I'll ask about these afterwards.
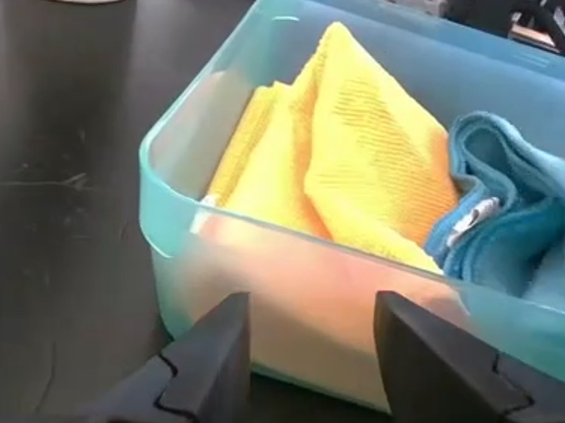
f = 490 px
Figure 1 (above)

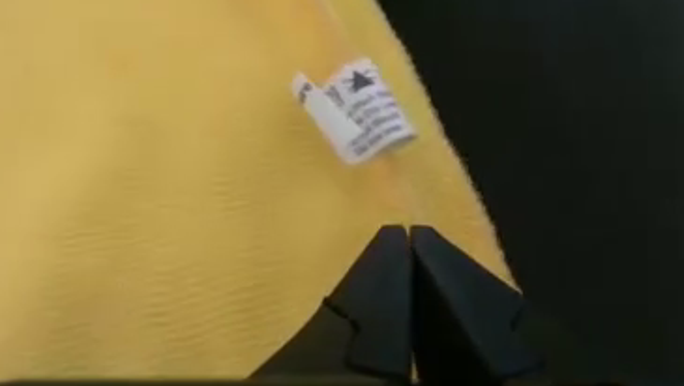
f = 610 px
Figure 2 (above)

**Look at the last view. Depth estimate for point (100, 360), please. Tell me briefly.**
0.127m, roughly.

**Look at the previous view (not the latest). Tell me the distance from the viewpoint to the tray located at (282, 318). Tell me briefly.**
0.129m from the camera.

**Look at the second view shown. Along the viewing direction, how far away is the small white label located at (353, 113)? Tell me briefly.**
It's roughly 0.133m from the lens.

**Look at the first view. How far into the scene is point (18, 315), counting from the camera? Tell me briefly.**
Close to 0.149m.

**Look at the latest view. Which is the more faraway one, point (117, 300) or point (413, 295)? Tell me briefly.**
Point (117, 300) is further.

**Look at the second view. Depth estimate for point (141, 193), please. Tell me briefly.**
Depth: 0.139m.

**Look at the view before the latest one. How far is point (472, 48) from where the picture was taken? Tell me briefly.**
Maybe 0.256m.

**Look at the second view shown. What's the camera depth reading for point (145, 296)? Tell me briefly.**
Approximately 0.132m.

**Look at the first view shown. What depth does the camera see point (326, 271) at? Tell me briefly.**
0.117m, roughly.

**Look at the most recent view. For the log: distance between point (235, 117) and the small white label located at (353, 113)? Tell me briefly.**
About 0.032m.

